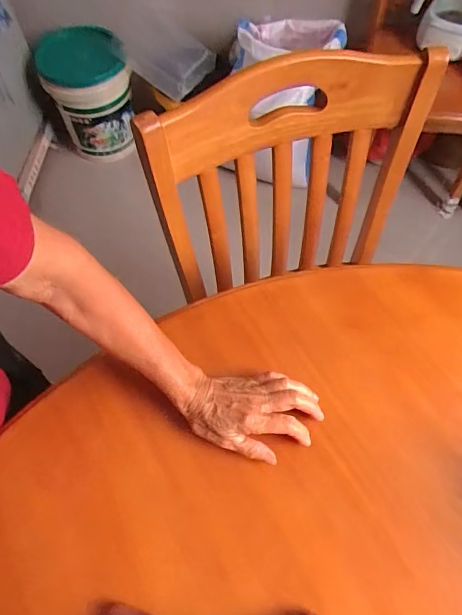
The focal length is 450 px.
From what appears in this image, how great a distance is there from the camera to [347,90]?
595 millimetres

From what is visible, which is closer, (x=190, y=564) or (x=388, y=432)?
(x=190, y=564)

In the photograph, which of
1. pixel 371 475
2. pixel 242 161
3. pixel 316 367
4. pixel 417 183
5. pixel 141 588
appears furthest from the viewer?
pixel 417 183

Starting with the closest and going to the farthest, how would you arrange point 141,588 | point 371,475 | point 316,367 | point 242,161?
point 141,588, point 371,475, point 316,367, point 242,161

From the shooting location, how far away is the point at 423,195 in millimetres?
1590

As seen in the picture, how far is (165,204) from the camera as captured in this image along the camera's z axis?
0.615 metres

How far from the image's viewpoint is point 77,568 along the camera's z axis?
43.2 centimetres

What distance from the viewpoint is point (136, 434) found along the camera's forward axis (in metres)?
0.489

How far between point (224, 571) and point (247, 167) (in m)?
0.512

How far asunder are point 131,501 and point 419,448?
0.317 metres

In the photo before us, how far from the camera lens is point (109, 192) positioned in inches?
69.61

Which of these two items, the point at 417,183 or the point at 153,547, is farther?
the point at 417,183

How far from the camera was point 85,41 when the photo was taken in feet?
4.765

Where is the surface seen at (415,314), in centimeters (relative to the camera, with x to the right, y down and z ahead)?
(23.0, 0.8, 55.6)

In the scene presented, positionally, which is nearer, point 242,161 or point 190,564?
point 190,564

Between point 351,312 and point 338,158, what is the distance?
1.251 meters

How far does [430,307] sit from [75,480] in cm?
46.1

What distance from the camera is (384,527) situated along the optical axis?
17.91 inches

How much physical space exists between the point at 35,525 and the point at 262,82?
56.6 centimetres

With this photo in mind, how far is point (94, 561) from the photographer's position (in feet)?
1.424

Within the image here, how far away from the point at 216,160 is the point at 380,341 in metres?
0.325

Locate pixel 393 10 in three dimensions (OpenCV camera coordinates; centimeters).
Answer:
(49.0, -89.7, 134.7)

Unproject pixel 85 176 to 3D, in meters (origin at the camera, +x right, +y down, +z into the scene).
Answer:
(-0.572, -0.514, 1.754)
